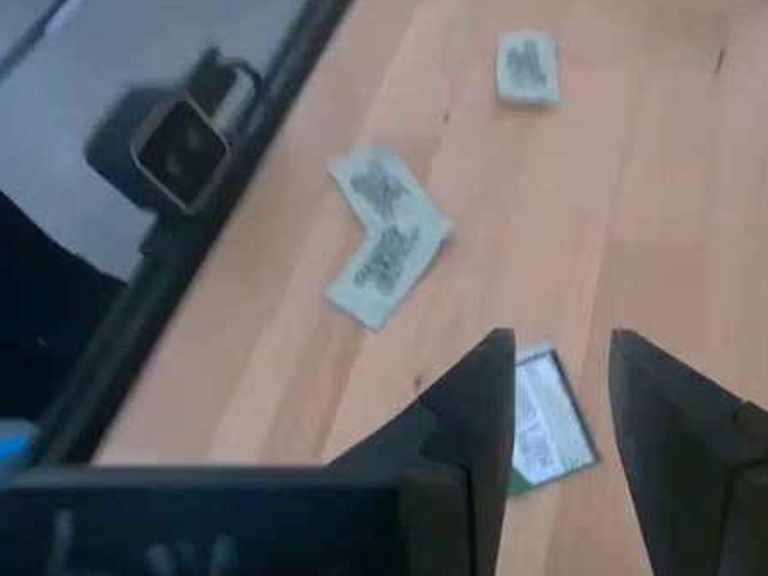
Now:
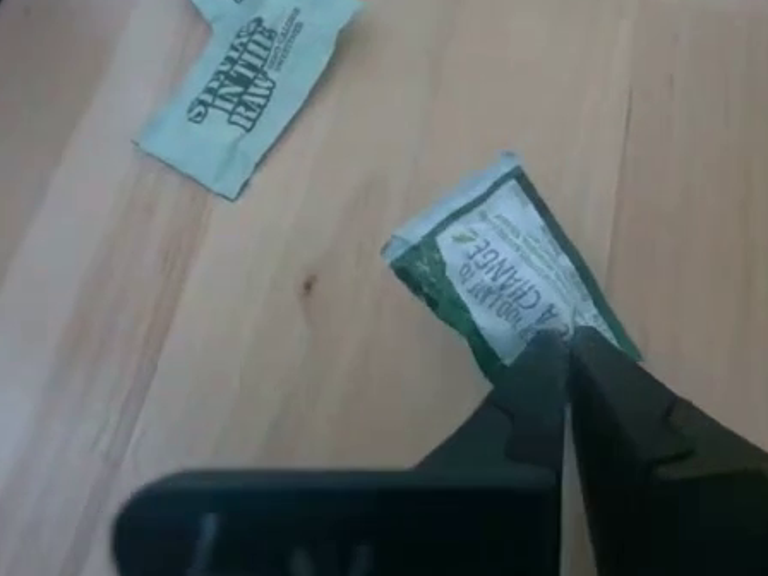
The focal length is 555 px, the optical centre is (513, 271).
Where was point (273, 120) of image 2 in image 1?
[400, 288]
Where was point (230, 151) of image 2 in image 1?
[376, 304]
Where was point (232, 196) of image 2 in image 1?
[376, 329]
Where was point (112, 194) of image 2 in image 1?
[306, 321]
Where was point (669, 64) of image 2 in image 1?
[618, 275]
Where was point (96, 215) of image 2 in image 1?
[298, 332]
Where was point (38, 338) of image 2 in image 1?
[263, 399]
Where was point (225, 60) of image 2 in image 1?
[375, 251]
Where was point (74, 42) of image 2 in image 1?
[286, 231]
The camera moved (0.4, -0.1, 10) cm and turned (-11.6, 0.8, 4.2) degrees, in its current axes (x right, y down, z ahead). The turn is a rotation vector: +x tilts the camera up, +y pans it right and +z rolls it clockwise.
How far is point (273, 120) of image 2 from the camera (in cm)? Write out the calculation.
Same point in image 1: (400, 288)
Lens distortion: small
Without the rotation = (400, 288) rotated by (11.6, -0.8, -4.2) degrees = (388, 183)
Disparity in x = 388 - 273 = 115 px
Pixels from centre = 388 - 513 = -125 px
Depth = (focal length · move right - pixels from centre · move ahead) / disparity = (555 · 0.4 - (-125) · 10) / 115 = (222 - (-1250)) / 115 = 1472 / 115 = 12.8 cm
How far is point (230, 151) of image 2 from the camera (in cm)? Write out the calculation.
Same point in image 1: (376, 304)
Lens distortion: small
Without the rotation = (376, 304) rotated by (11.6, -0.8, -4.2) degrees = (365, 201)
Disparity in x = 365 - 230 = 135 px
Pixels from centre = 365 - 513 = -148 px
Depth = (focal length · move right - pixels from centre · move ahead) / disparity = (555 · 0.4 - (-148) · 10) / 135 = (222 - (-1480)) / 135 = 1702 / 135 = 12.6 cm
